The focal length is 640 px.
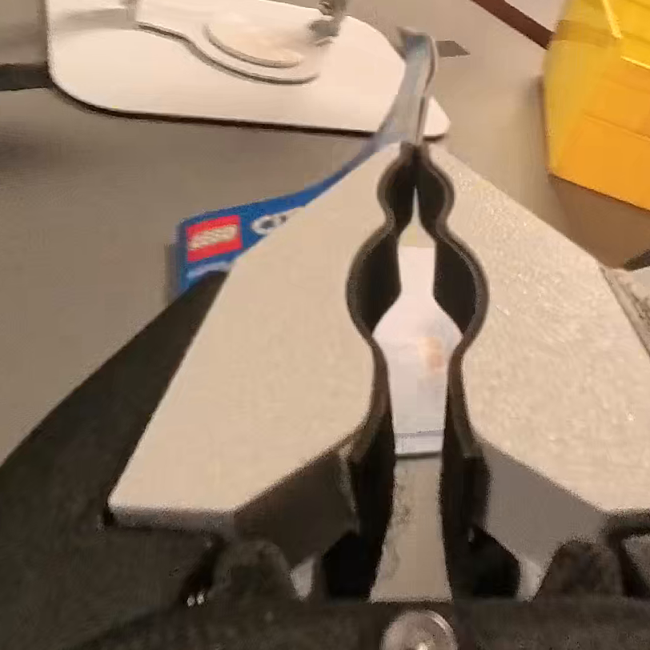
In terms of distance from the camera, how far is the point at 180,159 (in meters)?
0.304

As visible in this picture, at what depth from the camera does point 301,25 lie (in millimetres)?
431

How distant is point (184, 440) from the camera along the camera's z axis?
0.253 ft

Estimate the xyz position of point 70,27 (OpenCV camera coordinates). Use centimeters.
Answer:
(-13.4, -16.3, 34.8)

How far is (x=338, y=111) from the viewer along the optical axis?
0.365m

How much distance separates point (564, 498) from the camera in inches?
2.62

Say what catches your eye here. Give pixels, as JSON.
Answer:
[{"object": "instruction booklet", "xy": [230, 237]}]

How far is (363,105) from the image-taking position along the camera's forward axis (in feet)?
1.251

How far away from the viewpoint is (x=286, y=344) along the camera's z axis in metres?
0.086

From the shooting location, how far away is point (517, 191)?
36.9cm

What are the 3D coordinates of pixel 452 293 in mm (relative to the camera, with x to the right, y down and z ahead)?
(22, -6, 105)

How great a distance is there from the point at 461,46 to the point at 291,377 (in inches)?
20.10
